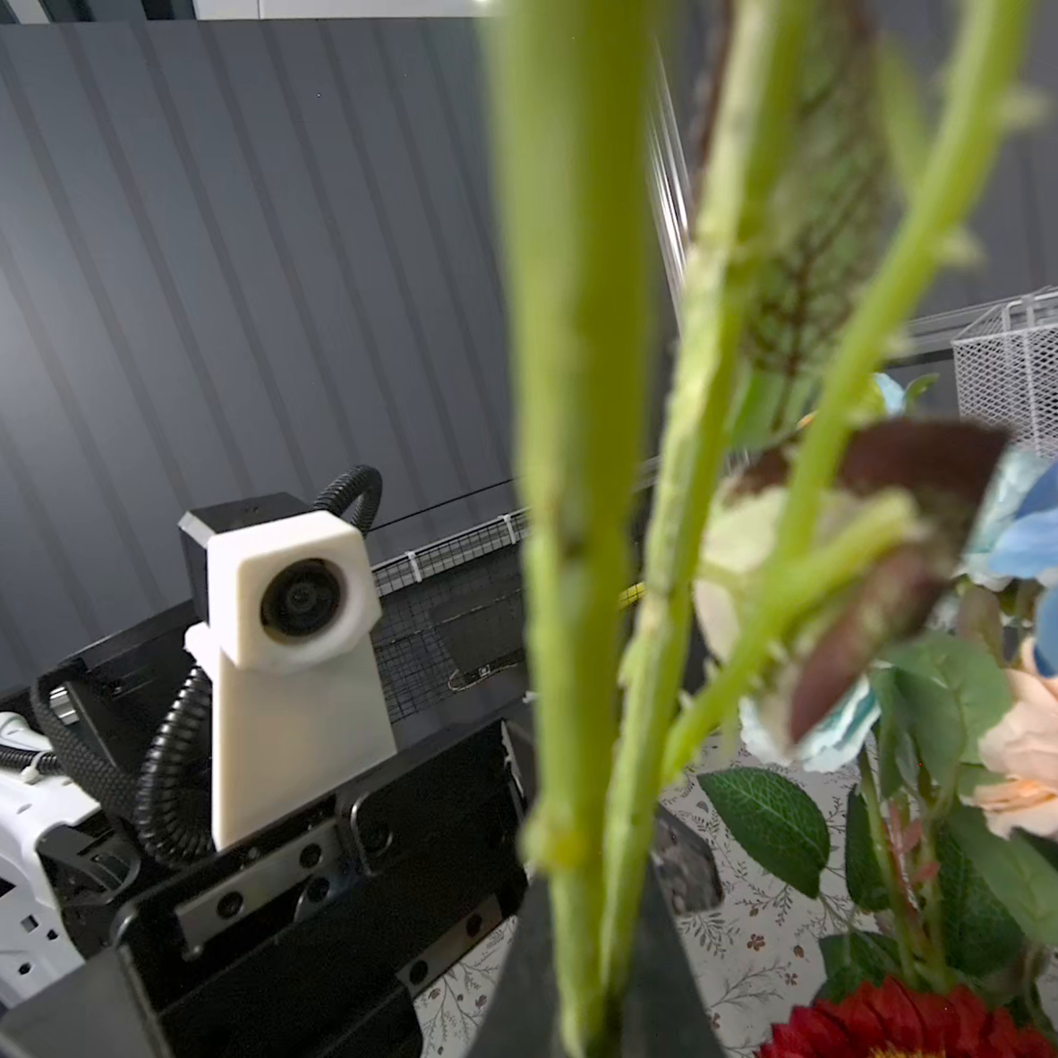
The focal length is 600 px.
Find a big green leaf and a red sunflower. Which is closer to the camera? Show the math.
Big green leaf: at (770, 814), depth ≈ 21.1 cm
Red sunflower: at (895, 1031), depth ≈ 19.0 cm
Depths: 19.0 < 21.1
Answer: red sunflower
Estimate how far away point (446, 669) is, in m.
0.73
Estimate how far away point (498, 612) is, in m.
0.72
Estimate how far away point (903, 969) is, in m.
0.20
